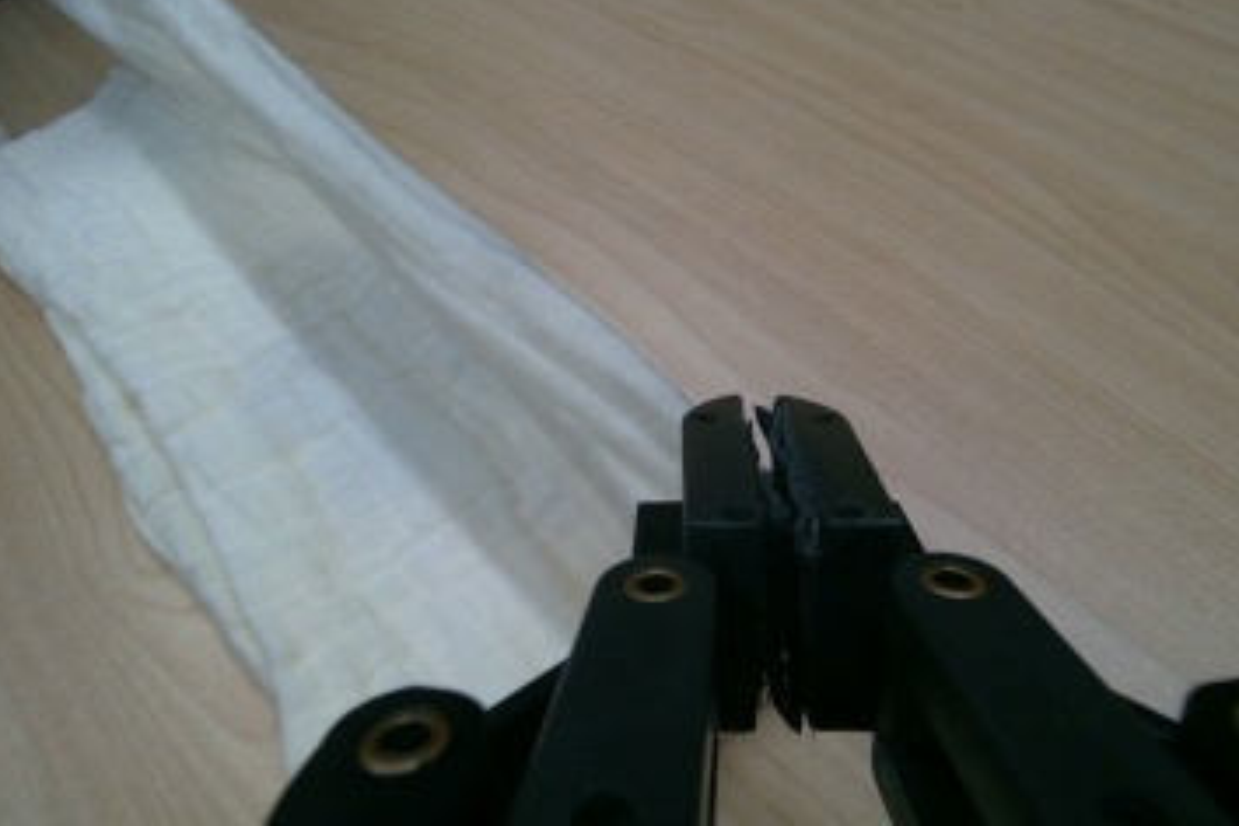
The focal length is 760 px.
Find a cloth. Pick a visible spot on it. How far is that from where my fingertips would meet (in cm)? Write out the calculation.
Where the fingertips would meet: at (755, 450), depth ≈ 11.2 cm
Cloth: at (302, 421), depth ≈ 18.8 cm
Ahead = object depth − fingertip depth = 18.8 − 11.2 = 7.6 cm
Right of the fingertips ≈ -10.6 cm
Down from the fingertips ≈ -0.2 cm
Total distance = √(ahead² + right² + down²) = √(7.6² + (-10.6)² + (-0.2)²) = 13.0 cm
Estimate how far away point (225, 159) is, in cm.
25.2
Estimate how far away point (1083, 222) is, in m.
0.214
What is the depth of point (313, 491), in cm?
17.6
